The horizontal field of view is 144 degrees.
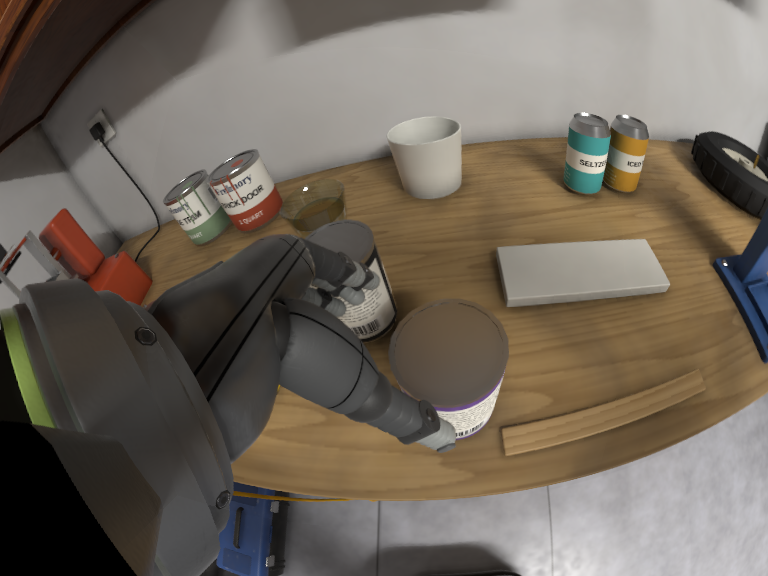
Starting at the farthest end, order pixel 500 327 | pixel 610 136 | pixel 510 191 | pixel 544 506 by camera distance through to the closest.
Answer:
pixel 544 506 → pixel 510 191 → pixel 610 136 → pixel 500 327

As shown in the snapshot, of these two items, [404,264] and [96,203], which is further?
[96,203]

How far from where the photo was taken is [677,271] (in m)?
0.273

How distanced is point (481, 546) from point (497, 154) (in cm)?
116.0

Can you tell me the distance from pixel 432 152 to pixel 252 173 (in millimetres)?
302

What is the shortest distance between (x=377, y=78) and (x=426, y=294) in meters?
0.417

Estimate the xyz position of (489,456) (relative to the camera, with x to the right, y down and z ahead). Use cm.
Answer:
(9.0, 14.4, 22.5)

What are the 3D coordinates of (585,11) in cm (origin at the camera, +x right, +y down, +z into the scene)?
(37.3, -51.1, 30.9)

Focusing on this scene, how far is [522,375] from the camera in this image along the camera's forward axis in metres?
0.263

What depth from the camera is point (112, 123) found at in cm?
46.9

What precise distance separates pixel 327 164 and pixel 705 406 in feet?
2.452

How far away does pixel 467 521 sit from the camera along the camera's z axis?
816mm

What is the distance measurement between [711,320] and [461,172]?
0.437m

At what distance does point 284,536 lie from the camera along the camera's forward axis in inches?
34.21

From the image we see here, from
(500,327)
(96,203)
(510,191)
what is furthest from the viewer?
(96,203)

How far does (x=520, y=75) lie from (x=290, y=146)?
1.606 feet

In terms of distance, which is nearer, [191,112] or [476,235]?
[476,235]

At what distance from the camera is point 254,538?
0.746 meters

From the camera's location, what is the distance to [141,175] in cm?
60.0

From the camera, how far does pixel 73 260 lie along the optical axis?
408 mm

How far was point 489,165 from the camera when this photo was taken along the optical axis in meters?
0.500

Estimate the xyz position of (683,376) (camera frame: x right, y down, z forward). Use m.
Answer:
(0.307, 0.091, 0.197)

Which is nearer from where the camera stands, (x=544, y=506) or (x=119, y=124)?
(x=119, y=124)
